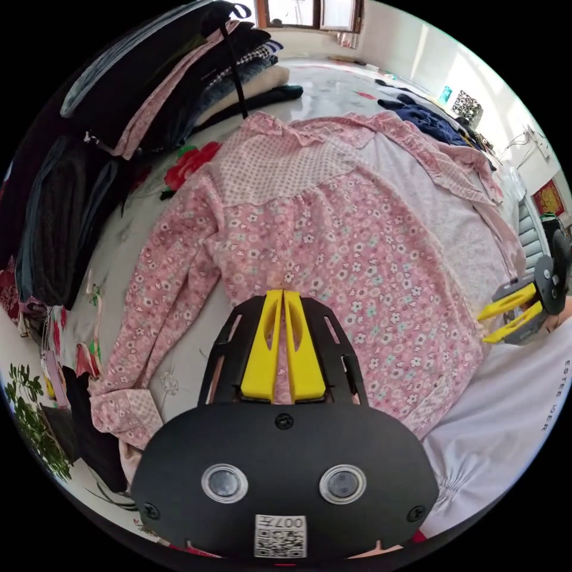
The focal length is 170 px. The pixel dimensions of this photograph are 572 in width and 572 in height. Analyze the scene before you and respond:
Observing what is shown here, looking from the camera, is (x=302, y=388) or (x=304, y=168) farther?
(x=304, y=168)

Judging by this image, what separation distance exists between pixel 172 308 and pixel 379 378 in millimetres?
318

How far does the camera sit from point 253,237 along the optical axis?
0.709 ft

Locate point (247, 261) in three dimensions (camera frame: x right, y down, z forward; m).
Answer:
(-0.053, -0.038, 0.209)

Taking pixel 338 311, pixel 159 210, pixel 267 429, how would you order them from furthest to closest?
pixel 159 210 → pixel 338 311 → pixel 267 429

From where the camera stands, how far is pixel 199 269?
225 mm

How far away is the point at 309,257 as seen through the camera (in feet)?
0.71

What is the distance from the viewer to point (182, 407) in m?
0.20

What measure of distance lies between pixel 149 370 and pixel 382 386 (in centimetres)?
36.3

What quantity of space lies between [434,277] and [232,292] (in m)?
0.29

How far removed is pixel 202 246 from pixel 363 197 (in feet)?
0.86

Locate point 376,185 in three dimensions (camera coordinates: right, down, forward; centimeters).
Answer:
(14.9, -18.0, 22.8)

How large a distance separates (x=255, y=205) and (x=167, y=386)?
317 mm

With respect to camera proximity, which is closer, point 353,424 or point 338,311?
point 353,424

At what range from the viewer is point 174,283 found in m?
0.22

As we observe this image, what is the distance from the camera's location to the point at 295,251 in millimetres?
217

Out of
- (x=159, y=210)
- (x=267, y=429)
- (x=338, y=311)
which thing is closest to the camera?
(x=267, y=429)

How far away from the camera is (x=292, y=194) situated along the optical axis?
22.7 cm

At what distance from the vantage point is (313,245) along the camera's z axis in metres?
0.22

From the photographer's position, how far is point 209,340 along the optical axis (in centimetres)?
21.3

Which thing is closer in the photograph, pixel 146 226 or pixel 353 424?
pixel 353 424

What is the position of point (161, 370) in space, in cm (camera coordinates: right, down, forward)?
(-20.8, 12.9, 20.7)

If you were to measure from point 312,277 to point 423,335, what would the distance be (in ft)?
0.61
